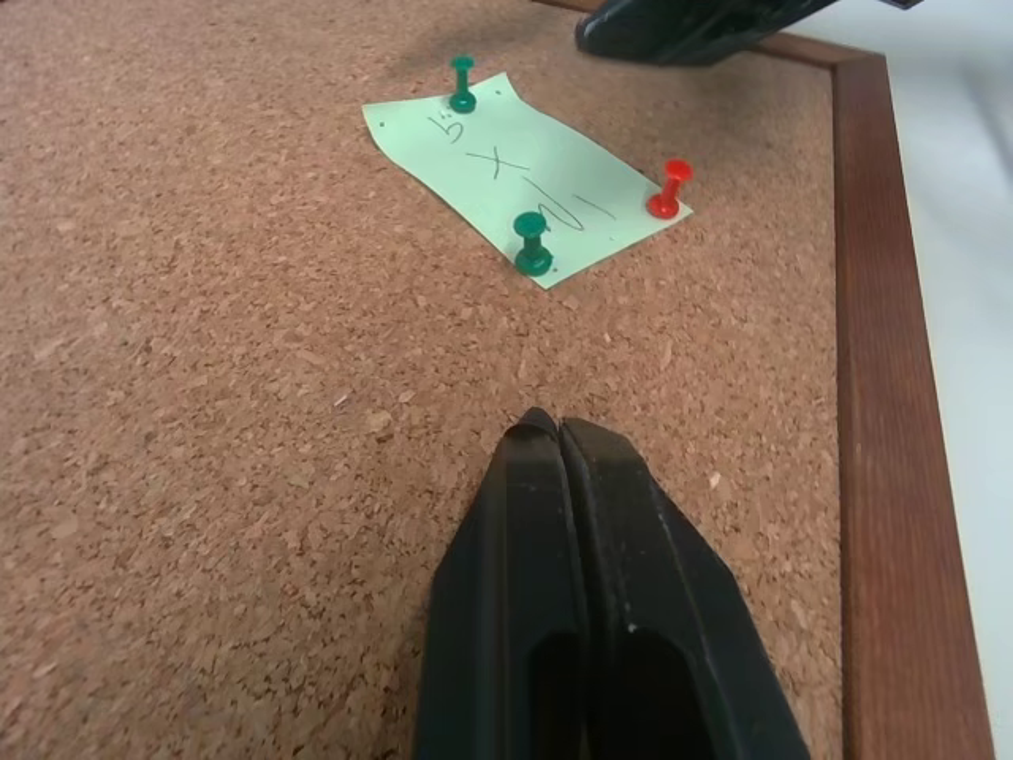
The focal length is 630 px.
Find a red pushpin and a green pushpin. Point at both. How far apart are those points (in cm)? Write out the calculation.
Red pushpin: pixel (662, 205), depth: about 15.0 cm
Green pushpin: pixel (532, 262), depth: about 13.3 cm
Offset in the image plane: about 3.6 cm
Depth offset = 15.0 - 13.3 = 1.7 cm
Straight-line distance = sqrt(offset in the image plane^2 + depth offset^2) = sqrt(3.6^2 + 1.7^2) = 4.0 cm
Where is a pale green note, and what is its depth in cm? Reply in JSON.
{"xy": [500, 162], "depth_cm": 16.0}
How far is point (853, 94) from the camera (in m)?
0.200
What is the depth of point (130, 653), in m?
0.082
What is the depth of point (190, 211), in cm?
13.8
